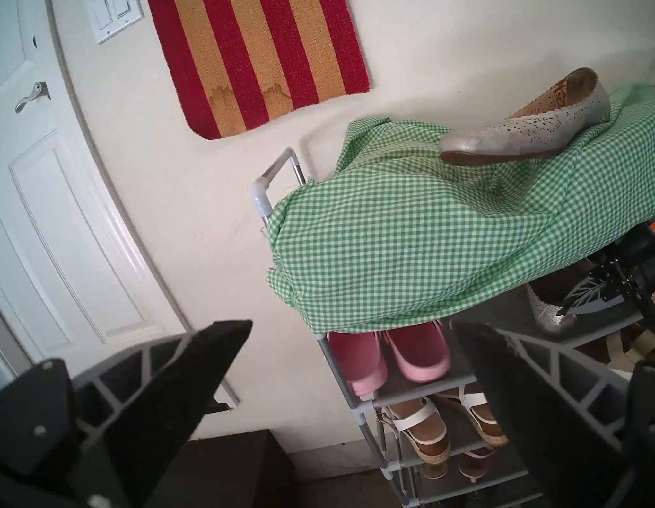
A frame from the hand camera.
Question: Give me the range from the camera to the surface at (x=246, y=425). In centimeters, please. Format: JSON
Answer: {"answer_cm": 92.1}

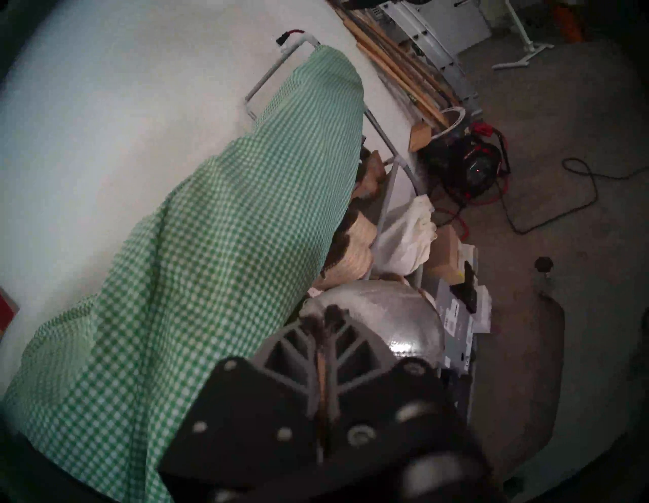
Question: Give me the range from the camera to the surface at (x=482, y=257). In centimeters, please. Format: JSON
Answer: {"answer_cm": 105.5}

